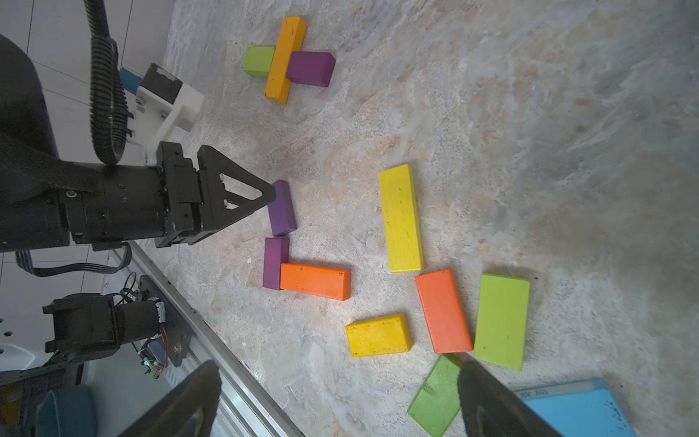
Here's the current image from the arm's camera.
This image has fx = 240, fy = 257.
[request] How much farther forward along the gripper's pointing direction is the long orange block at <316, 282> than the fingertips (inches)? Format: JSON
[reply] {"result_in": 6.2}
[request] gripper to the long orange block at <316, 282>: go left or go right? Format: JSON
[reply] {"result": "left"}
